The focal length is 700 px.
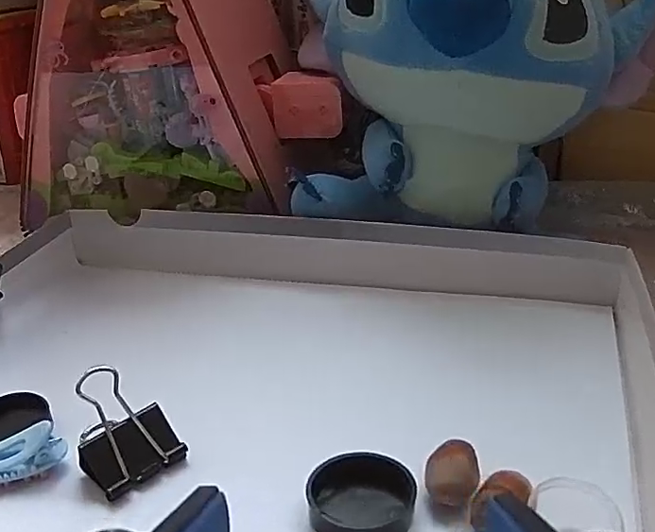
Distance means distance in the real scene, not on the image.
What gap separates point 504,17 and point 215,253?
0.607ft

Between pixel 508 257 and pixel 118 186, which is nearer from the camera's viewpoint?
pixel 508 257

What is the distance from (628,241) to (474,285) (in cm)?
11.4

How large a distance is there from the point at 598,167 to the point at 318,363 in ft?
0.77

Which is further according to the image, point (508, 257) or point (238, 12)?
point (238, 12)

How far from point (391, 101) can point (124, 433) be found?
0.670 feet

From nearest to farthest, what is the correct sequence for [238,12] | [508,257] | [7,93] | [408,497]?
[408,497], [508,257], [238,12], [7,93]

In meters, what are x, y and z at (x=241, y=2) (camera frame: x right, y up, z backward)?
(-0.051, 0.156, -0.393)

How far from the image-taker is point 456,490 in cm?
20.4

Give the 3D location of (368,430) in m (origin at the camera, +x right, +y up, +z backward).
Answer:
(0.015, -0.059, -0.249)

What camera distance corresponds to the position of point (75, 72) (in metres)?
0.39

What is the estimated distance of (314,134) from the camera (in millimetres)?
390

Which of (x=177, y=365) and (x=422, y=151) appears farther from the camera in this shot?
(x=422, y=151)

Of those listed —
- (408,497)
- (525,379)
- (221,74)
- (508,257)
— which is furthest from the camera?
(221,74)

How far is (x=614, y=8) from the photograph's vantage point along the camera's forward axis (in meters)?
0.43

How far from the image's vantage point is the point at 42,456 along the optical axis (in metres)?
0.22

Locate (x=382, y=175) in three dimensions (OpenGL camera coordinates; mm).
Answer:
(27, 46, -350)

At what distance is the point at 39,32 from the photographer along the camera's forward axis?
369mm

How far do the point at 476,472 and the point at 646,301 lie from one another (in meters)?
0.11

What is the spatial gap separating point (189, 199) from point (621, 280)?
236 millimetres

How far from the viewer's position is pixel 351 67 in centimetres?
35.2

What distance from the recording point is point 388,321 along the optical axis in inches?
12.41

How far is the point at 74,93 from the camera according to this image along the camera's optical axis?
0.40 meters
